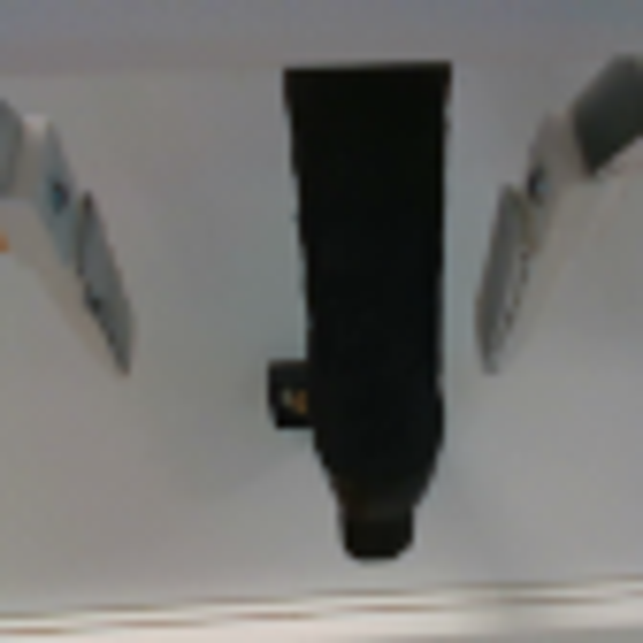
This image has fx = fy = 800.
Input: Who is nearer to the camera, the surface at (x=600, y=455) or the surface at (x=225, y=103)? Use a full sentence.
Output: Between the surface at (x=600, y=455) and the surface at (x=225, y=103), the one that comes first in depth is the surface at (x=225, y=103).
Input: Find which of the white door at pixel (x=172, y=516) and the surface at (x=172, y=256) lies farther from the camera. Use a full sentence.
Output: Of the pair the white door at pixel (x=172, y=516) and the surface at (x=172, y=256), the one farther out is the white door at pixel (x=172, y=516).
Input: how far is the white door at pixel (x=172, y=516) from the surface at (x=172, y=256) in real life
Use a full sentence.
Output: Going straight from the surface at (x=172, y=256) to the white door at pixel (x=172, y=516) covers 0.116 meters.
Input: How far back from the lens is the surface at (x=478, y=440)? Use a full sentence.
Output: The surface at (x=478, y=440) has a depth from the camera of 0.302 meters.
